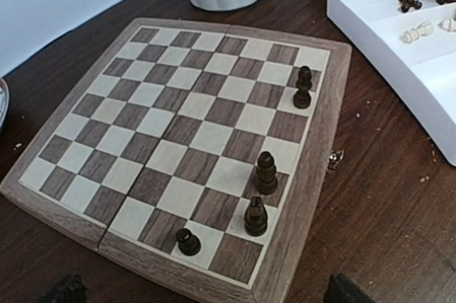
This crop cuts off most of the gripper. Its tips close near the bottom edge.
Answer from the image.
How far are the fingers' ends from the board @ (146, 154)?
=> The distance separating the board @ (146, 154) from the fingertips is 8.3 in.
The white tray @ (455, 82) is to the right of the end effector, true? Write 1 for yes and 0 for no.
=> 1
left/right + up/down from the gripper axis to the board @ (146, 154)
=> To line the gripper up with the board @ (146, 154) in its own frame, it should move 2.0 in left and 2.5 in down.
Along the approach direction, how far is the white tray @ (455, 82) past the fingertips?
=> The axial distance from the jaws to the white tray @ (455, 82) is 9.2 in.
